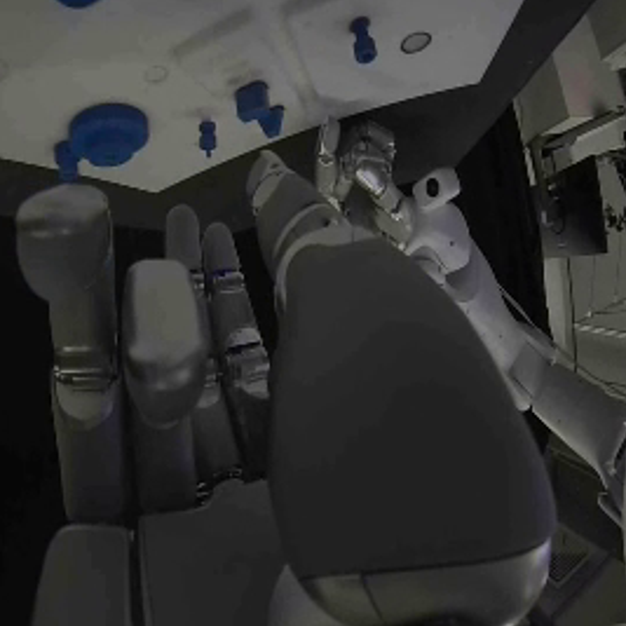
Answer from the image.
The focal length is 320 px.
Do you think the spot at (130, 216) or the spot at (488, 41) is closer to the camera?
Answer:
The spot at (488, 41)
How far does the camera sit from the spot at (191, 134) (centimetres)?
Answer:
24.3 cm
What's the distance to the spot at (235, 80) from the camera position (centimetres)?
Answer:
18.2 cm
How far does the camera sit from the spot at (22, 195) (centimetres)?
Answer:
21.8 cm
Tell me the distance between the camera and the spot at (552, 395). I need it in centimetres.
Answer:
43.5 cm
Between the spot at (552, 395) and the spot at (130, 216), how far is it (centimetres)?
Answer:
69.5 cm
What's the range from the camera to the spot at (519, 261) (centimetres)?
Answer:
133.0 cm
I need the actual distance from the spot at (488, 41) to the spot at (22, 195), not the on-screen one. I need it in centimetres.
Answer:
43.8 cm
